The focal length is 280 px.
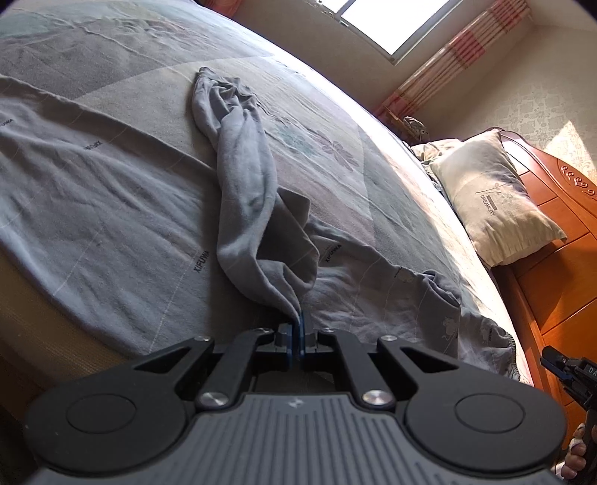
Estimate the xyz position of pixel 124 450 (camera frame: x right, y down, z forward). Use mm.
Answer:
(-35, 40, 37)

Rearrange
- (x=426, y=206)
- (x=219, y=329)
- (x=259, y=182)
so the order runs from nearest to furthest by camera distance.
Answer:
(x=219, y=329) < (x=259, y=182) < (x=426, y=206)

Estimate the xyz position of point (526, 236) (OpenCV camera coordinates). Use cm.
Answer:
(77.8, -5.0, 69.2)

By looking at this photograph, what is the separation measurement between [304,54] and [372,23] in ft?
2.418

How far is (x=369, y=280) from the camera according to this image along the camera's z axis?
0.237m

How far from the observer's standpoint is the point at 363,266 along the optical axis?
0.779ft

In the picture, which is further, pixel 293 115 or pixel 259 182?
pixel 293 115

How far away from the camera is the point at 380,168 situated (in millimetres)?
550

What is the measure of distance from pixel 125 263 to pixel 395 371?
0.421 feet

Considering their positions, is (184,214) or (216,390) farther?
(184,214)

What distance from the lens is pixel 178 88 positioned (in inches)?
10.21

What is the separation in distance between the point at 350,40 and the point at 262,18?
807mm

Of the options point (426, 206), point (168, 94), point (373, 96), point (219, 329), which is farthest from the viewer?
point (373, 96)

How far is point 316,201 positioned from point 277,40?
2453 millimetres

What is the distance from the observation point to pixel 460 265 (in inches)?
21.95

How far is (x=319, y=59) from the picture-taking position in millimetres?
2030

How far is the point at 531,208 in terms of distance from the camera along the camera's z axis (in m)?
0.694

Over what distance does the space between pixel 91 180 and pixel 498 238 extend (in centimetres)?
102.8

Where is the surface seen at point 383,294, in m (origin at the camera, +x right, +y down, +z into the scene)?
(0.079, 0.039, 0.240)

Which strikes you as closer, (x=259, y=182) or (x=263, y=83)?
(x=259, y=182)

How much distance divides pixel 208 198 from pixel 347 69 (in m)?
2.513

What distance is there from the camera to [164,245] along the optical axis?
142 millimetres

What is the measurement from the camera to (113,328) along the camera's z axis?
101 mm
